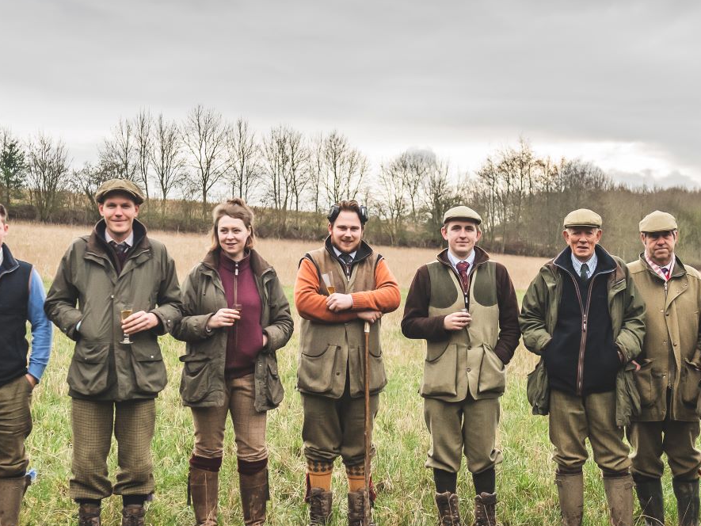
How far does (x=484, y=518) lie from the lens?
569cm

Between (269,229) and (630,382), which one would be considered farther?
(269,229)

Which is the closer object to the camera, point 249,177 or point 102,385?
point 102,385

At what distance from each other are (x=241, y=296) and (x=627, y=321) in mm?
2828

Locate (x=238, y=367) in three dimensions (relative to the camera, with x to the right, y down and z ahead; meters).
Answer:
(-0.78, 0.73, 5.46)

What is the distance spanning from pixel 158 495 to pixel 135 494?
1.32 meters

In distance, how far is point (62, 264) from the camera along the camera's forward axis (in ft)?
17.6

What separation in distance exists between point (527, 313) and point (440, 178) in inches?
1956

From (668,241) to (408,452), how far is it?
11.4ft

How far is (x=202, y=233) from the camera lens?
43.4 m

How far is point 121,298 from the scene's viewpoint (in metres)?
5.17

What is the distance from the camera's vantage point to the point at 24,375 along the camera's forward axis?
516 cm

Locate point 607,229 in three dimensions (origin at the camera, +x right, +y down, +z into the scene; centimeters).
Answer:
(1728, -225, 5076)

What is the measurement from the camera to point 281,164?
57.2 metres

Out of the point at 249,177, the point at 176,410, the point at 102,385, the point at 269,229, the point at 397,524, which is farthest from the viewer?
the point at 249,177

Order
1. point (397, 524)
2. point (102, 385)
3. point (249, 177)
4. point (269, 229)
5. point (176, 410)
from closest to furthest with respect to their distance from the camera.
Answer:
point (102, 385)
point (397, 524)
point (176, 410)
point (269, 229)
point (249, 177)

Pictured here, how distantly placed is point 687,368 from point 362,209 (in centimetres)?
273

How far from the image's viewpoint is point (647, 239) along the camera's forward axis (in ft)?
19.3

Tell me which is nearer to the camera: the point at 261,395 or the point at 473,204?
the point at 261,395

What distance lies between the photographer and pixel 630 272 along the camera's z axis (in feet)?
19.2

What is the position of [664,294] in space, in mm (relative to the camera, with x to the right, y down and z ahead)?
(2405, 240, 5756)

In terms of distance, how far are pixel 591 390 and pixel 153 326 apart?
10.3 feet

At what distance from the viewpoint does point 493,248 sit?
4968cm
